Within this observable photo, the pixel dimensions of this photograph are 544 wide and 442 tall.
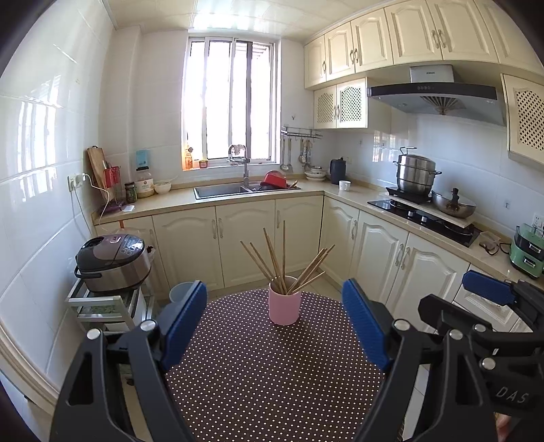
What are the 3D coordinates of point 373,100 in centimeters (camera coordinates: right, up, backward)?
(77.7, 99.3, -127.8)

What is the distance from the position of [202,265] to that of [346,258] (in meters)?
1.06

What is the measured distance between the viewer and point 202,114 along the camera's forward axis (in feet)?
5.32

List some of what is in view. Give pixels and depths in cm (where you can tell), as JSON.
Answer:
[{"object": "stove", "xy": [424, 214], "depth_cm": 99.0}, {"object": "sink", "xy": [221, 190]}, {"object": "rice cooker", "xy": [113, 261], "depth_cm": 63.8}, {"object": "brown polka-dot cloth", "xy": [265, 374], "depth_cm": 36.9}, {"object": "pink cup", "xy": [284, 304], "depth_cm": 47.6}]

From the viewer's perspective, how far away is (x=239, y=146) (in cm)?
158.5

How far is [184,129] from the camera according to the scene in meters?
1.55

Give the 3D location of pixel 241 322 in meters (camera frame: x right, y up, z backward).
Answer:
(-0.086, -0.254, -0.514)

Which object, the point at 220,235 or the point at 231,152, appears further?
the point at 231,152

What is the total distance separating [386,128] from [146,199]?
2.02m

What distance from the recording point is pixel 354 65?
3.721 feet

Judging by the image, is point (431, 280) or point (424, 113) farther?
point (424, 113)

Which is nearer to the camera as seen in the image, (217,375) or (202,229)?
(217,375)

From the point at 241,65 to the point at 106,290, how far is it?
82.92 inches

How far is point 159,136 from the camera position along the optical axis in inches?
55.86

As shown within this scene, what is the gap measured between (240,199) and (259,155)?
2.756 feet

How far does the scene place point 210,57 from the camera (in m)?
1.43

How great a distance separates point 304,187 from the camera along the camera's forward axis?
5.503ft

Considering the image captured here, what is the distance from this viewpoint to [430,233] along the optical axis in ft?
2.76
